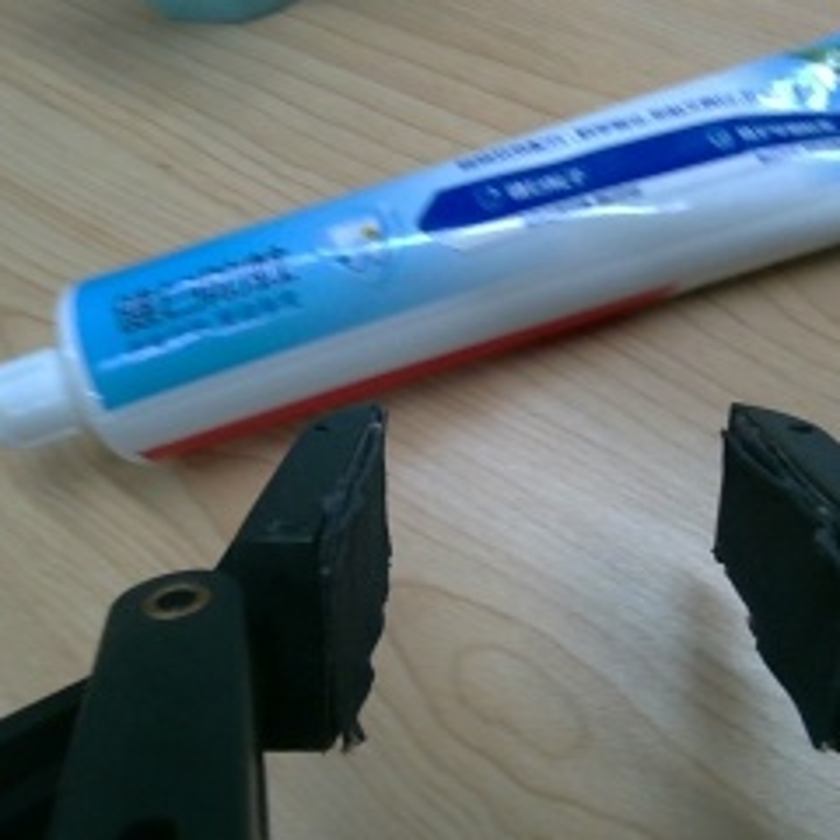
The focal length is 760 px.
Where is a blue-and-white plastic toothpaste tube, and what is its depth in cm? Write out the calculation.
Position in the image: (484, 246)
Edges: (465, 160), (522, 340)
Size in the image = sqrt((522 - 465)^2 + (340 - 160)^2) = 189 px
Actual size: about 3.6 cm
Depth = focal length * actual size / size in the image = 760 * 3.6 / 189 = 14.5 cm
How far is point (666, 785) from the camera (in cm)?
12.0
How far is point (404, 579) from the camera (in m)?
0.142
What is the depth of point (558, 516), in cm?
14.3
